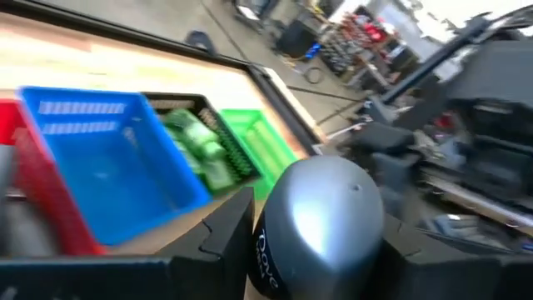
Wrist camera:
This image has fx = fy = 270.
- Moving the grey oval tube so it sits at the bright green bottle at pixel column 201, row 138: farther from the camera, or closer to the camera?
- farther
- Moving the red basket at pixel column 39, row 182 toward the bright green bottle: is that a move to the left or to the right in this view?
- right
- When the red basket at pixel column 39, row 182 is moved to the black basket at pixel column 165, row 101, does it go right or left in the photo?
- right
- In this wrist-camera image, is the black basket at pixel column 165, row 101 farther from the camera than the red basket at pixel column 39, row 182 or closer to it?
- farther
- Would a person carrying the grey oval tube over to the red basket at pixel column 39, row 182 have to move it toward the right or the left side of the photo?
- left
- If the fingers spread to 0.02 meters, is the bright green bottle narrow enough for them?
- no
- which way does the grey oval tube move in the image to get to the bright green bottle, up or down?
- up
